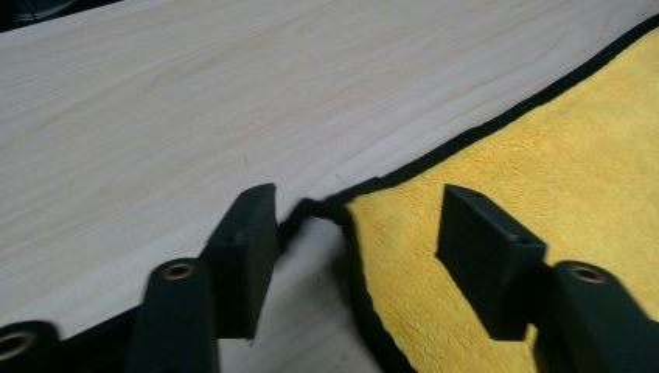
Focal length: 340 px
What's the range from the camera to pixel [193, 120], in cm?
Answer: 20.5 centimeters
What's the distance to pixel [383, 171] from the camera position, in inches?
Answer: 7.3 inches
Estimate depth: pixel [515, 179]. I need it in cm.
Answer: 18.4 centimeters
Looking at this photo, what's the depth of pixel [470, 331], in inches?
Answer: 5.6 inches
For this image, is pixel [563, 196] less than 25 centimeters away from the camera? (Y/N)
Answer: Y
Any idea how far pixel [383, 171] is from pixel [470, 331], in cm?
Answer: 8.8 centimeters
